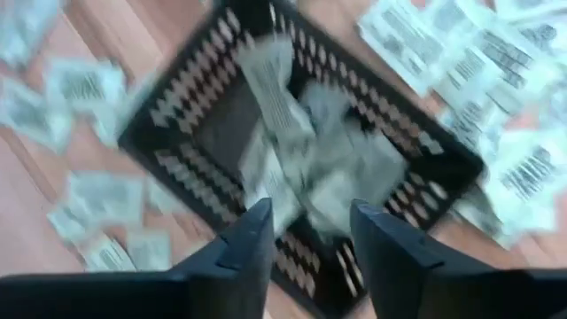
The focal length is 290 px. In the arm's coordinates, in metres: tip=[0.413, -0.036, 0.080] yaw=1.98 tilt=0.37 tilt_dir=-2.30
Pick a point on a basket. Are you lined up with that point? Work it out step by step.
Basket: at (204, 105)
Where the gripper would land: (323, 187)
Offset right in the image ~ -0.078 m
Offset up in the image ~ 0.052 m
Image right, in the arm's axes = (cos(yaw), sin(yaw)) = (cos(1.98), sin(1.98)) = (-0.398, 0.917)
Image up, in the arm's axes = (-sin(yaw), cos(yaw)) = (-0.917, -0.398)
Move = offset right * image right + offset up * image up = -0.078 * (-0.398, 0.917) + 0.052 * (-0.917, -0.398) = (-0.017, -0.092) m
New position = tip + move = (0.413, -0.036) + (-0.017, -0.092) = (0.396, -0.128) m
Distance to move = sqrt((-0.017)**2 + (-0.092)**2) = 0.094 m
Lined up (within 0.02 m)? 0.094 >= 0.02, so no
